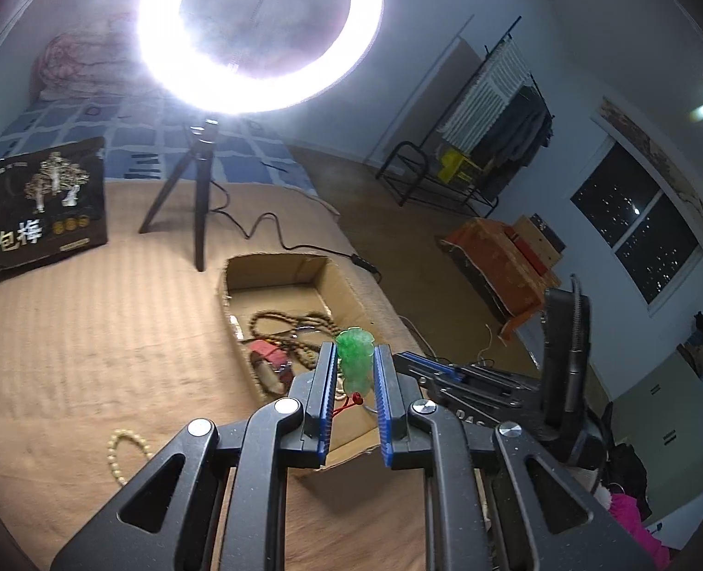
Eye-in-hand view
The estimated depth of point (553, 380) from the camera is 127 mm.
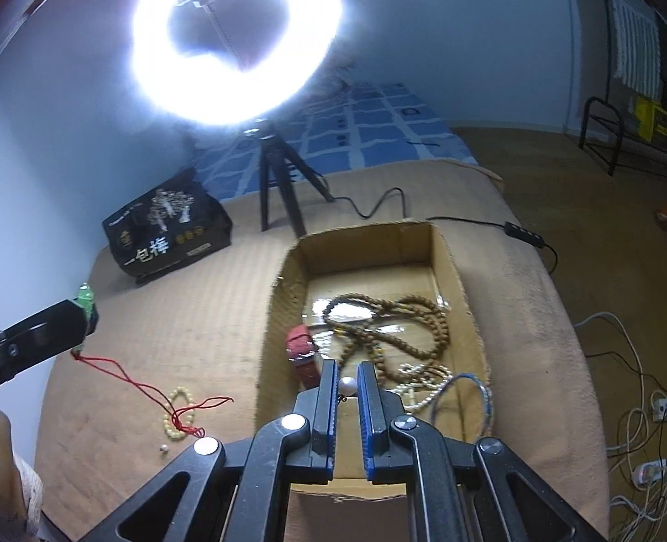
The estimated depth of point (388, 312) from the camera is 297 mm.
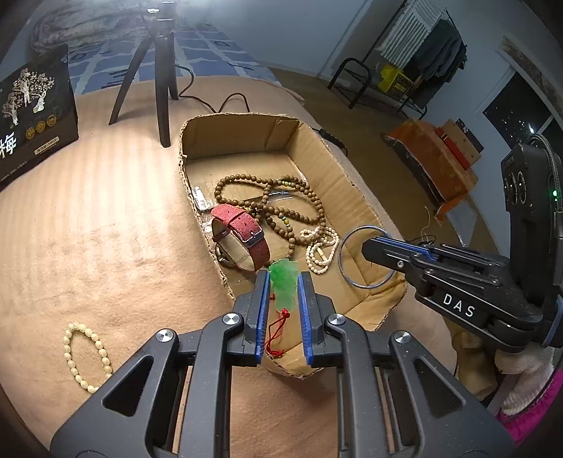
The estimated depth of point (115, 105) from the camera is 221 mm.
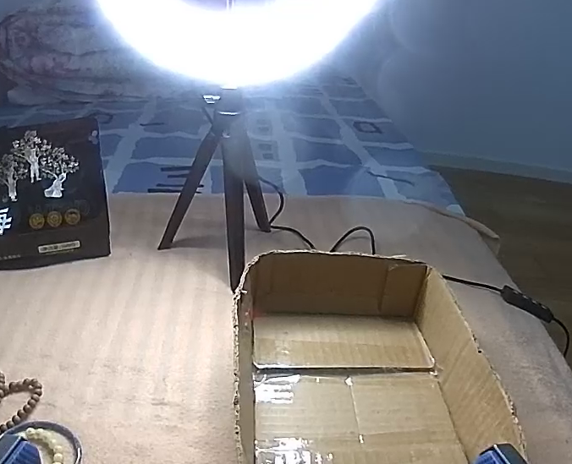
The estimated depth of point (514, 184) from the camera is 1872 mm.
